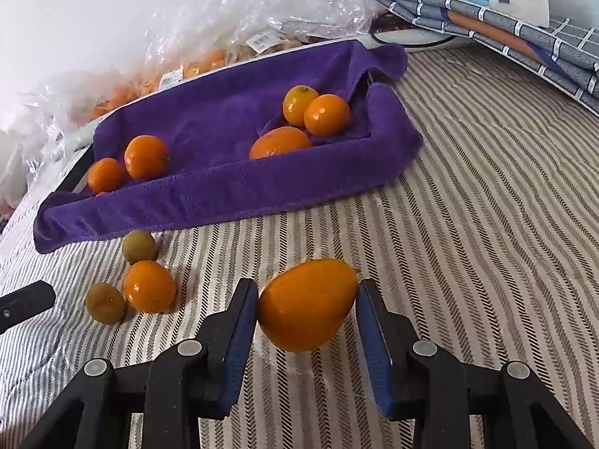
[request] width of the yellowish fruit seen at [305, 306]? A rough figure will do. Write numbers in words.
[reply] Four centimetres
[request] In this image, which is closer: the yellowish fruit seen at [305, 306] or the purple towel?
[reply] The yellowish fruit
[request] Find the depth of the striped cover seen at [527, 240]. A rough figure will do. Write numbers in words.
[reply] Fourteen centimetres
